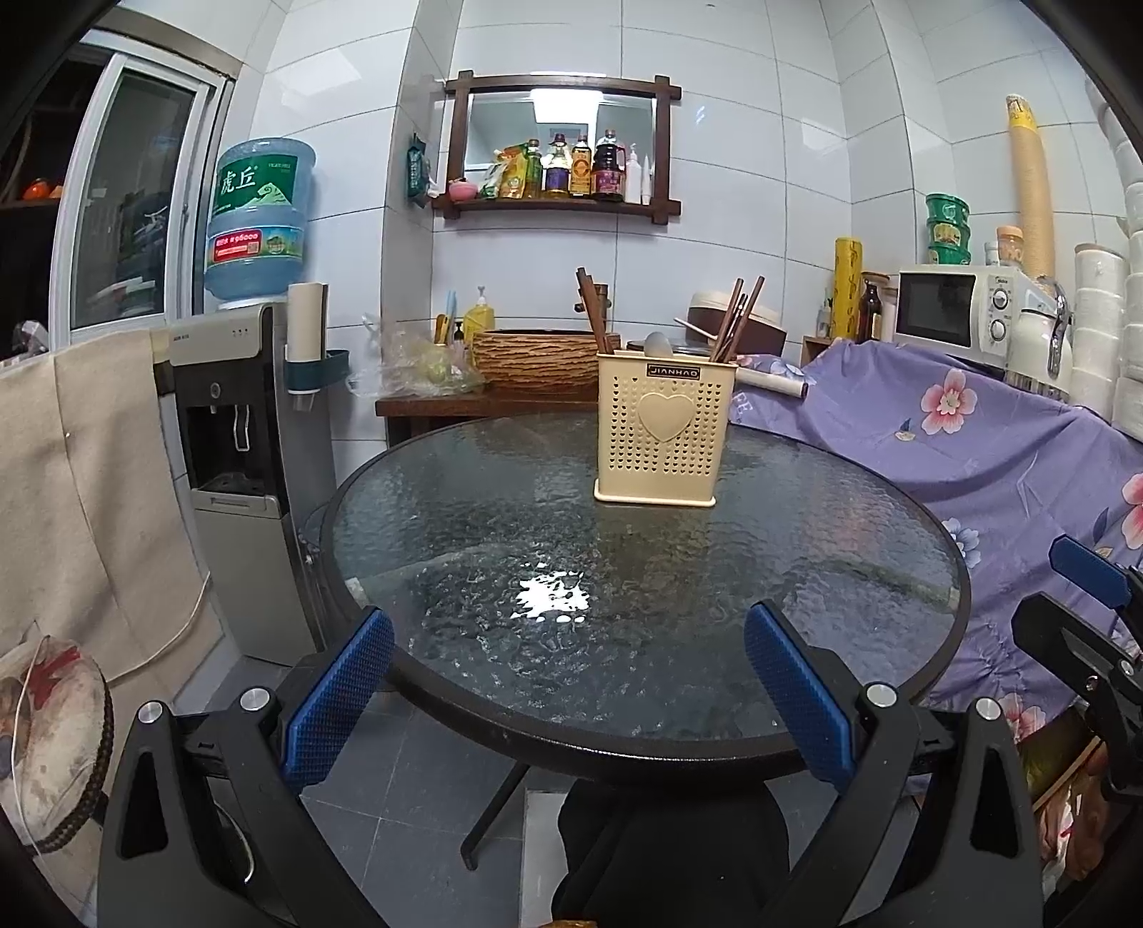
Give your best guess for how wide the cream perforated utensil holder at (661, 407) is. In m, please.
About 0.13 m.

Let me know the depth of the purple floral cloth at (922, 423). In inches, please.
About 29 in.

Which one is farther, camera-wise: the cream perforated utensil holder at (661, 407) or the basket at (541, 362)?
The basket.

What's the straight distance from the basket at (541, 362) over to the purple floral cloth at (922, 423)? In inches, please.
About 35 in.

